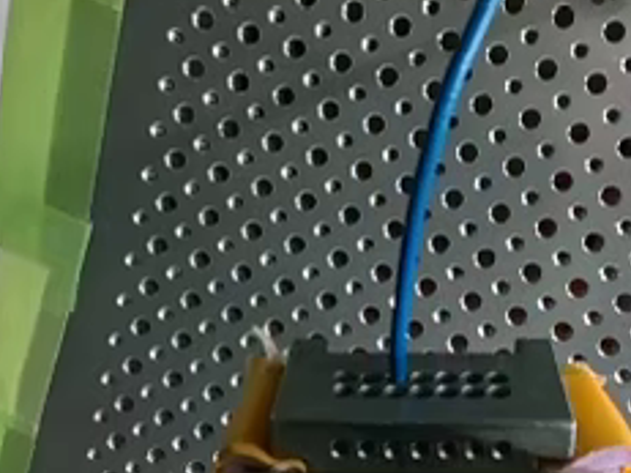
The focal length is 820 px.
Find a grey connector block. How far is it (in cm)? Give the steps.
Pixel: (476, 419)
Edges: (274, 406), (569, 406)
Apparent size = 569 - 274 = 295 px
Physical size ≈ 4.1 cm
Distance from the camera = focal length * physical size / apparent size = 820 * 4.1 / 295 = 11.4 cm
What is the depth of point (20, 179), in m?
0.371
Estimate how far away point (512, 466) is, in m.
0.112
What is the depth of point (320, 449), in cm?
11.3
